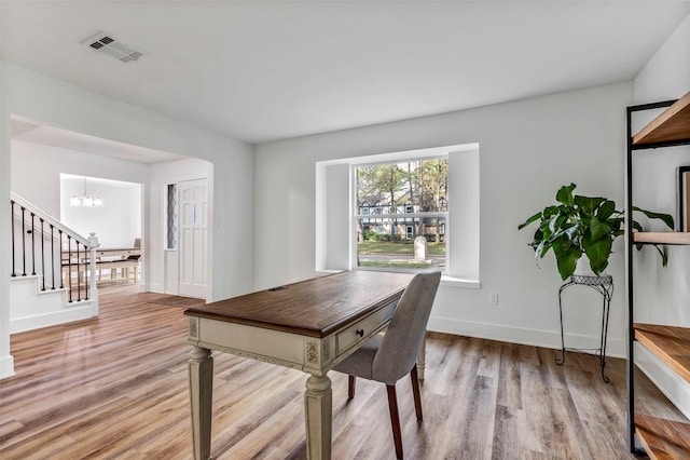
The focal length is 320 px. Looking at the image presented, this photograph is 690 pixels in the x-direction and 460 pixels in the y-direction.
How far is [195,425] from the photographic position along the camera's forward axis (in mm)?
1446

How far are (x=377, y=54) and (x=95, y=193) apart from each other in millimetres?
9219

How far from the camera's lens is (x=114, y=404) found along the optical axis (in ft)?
6.79

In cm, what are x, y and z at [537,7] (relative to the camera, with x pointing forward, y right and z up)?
(186, 113, 130)

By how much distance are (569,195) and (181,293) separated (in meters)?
5.90

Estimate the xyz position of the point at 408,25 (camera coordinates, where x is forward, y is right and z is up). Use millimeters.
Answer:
(2020, 401, 1299)

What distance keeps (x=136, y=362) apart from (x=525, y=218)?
381cm

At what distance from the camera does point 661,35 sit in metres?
2.12

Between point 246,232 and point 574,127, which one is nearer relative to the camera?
point 574,127

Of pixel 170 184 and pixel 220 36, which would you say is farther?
pixel 170 184

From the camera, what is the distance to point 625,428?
180 cm

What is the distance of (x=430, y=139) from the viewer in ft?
11.8

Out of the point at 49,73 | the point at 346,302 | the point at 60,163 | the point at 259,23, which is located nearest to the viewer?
the point at 346,302

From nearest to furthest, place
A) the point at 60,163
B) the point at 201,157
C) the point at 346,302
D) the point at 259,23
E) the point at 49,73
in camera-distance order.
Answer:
the point at 346,302
the point at 259,23
the point at 49,73
the point at 201,157
the point at 60,163

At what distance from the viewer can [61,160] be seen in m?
5.29

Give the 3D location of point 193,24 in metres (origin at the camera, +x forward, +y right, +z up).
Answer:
(2.01, -0.96, 1.30)

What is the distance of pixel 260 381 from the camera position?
2.39 meters

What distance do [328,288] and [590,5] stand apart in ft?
7.44

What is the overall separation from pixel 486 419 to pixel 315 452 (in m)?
1.23

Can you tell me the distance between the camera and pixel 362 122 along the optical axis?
383cm

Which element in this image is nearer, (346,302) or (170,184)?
(346,302)

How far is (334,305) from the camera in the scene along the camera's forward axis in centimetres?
155

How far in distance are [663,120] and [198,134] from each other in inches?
168
